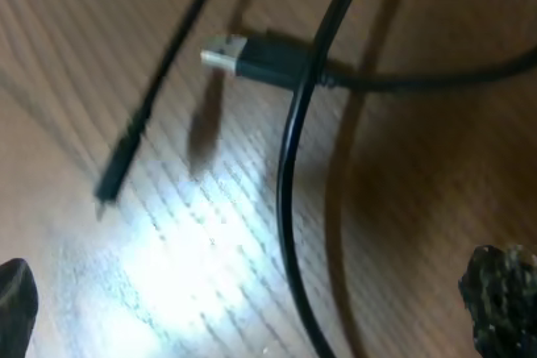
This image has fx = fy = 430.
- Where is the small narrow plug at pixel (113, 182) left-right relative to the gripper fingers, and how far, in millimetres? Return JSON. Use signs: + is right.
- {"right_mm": -50}
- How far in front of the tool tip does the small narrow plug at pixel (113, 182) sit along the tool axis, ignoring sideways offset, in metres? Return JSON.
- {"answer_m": 0.077}
